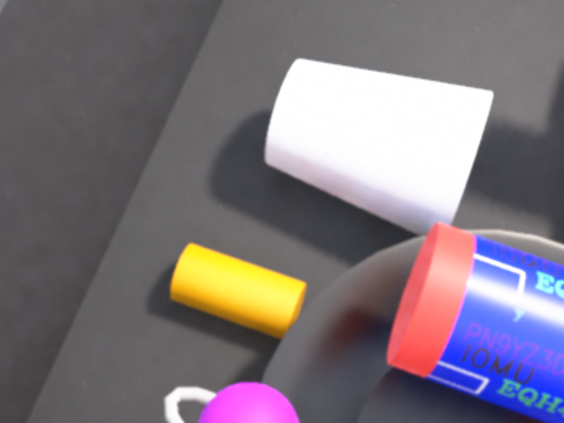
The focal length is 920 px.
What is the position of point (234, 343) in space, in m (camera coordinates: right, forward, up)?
(-0.025, 0.491, -0.070)

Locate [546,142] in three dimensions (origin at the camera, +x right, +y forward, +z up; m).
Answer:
(0.152, 0.532, 0.040)

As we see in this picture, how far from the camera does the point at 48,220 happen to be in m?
0.417

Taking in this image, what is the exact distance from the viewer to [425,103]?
45.4 centimetres

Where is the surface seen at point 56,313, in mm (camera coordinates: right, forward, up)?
(-114, 467, -51)

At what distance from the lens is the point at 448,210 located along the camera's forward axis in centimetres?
44.9

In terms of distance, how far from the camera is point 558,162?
52.7cm

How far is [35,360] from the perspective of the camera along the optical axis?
460 mm

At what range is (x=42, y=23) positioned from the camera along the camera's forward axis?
34.7cm

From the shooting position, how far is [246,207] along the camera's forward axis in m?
0.520

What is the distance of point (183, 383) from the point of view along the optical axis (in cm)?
48.4

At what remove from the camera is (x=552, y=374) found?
343mm

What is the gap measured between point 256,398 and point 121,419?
12.9 cm
